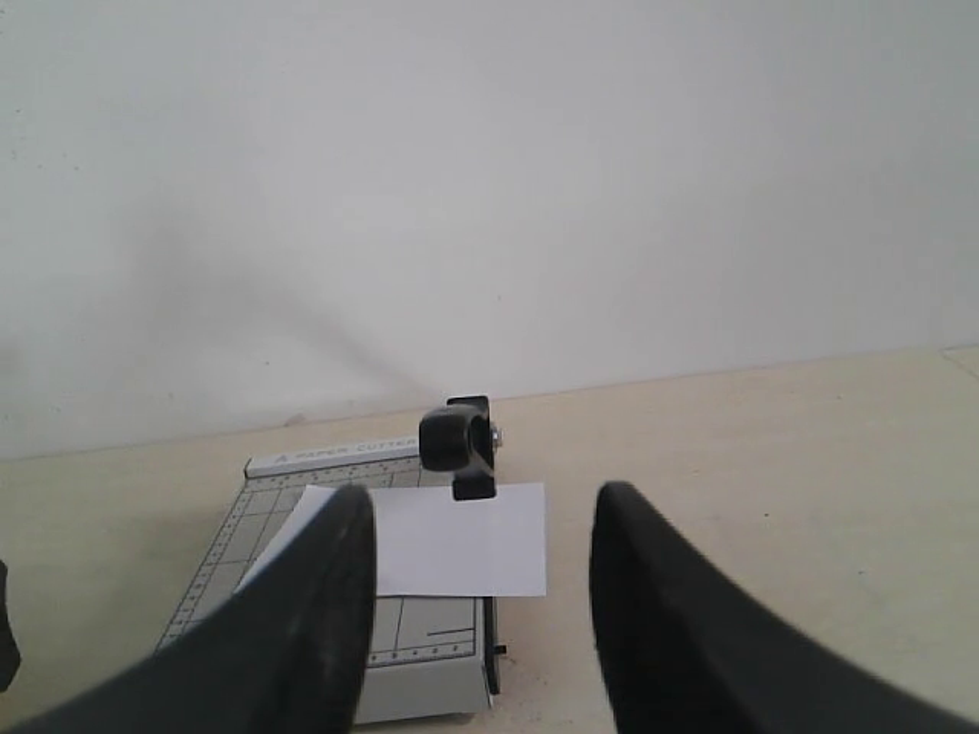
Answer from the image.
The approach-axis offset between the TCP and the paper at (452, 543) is 283 mm.
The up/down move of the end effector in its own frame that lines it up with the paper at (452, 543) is 207 mm down.
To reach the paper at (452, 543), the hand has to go left.
